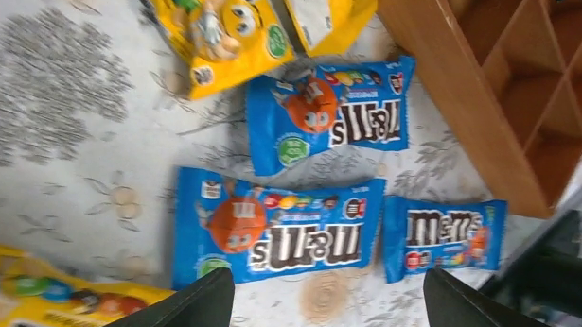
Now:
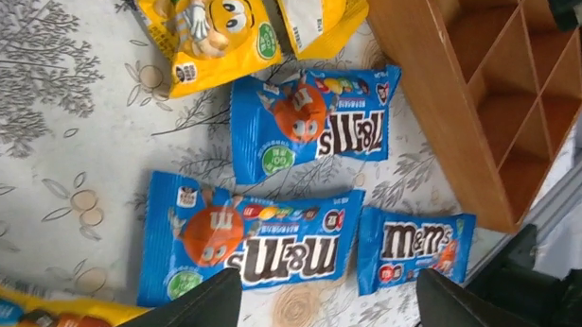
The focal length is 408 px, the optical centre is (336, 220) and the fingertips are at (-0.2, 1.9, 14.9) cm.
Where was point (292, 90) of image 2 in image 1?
[304, 85]
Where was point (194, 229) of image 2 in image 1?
[220, 219]
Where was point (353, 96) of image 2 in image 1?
[364, 87]
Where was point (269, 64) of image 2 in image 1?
[281, 63]
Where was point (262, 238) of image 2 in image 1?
[284, 227]
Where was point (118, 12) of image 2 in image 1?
[142, 27]
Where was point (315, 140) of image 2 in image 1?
[327, 131]
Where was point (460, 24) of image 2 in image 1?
[475, 9]
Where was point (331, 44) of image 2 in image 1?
[342, 40]
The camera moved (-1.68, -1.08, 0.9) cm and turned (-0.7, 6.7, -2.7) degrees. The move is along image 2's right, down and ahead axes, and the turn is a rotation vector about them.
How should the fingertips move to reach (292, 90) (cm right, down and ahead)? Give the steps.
Same point in image 1: (304, 85)
Lens distortion: small
Corrected for the turn = (304, 85) rotated by (0.7, -6.7, 2.7) degrees = (262, 75)
Parallax in x = 262 - 292 = -30 px
Pixels from centre = 262 - 336 = -74 px
Depth = (focal length · move right - pixels from centre · move ahead) / parallax = (408 · (-1.68) - (-74) · 0.9) / (-30) = (-685.44 - (-66.6)) / (-30) = -618.84 / (-30) = 20.6 cm
Right of the camera = (x - centre x) · depth / focal length = (292 - 336) · 20.6 / 408 = -2.2 cm
Down from the camera = (y - centre y) · depth / focal length = (90 - 220) · 20.6 / 408 = -6.6 cm
From the fingertips = (right, down, depth) - fingertips = (-2.2, -6.6, 20.6) - (-0.2, 1.9, 14.9) = (-2.0, -8.5, 5.7) cm
Between the fingers? no
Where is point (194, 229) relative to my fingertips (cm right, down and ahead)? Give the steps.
Same point in image 1: (220, 219)
Lens distortion: small
Corrected for the turn = (220, 219) rotated by (0.7, -6.7, 2.7) degrees = (167, 207)
Parallax in x = 167 - 194 = -27 px
Pixels from centre = 167 - 336 = -169 px
Depth = (focal length · move right - pixels from centre · move ahead) / parallax = (408 · (-1.68) - (-169) · 0.9) / (-27) = (-685.44 - (-152.1)) / (-27) = -533.34 / (-27) = 19.8 cm
Right of the camera = (x - centre x) · depth / focal length = (194 - 336) · 19.8 / 408 = -6.9 cm
Down from the camera = (y - centre y) · depth / focal length = (229 - 220) · 19.8 / 408 = 0.4 cm
From the fingertips = (right, down, depth) - fingertips = (-6.9, 0.4, 19.8) - (-0.2, 1.9, 14.9) = (-6.7, -1.5, 4.9) cm
Between the fingers? no
